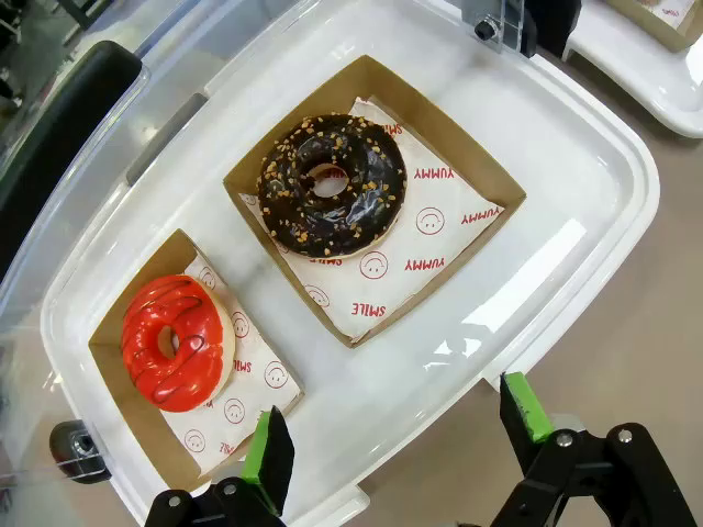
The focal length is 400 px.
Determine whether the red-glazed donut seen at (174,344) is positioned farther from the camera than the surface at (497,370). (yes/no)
Yes.

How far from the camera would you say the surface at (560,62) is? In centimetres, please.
23.9 cm.

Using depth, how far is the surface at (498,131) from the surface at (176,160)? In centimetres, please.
24.3 cm.

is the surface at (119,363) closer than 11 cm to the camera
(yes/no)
No.

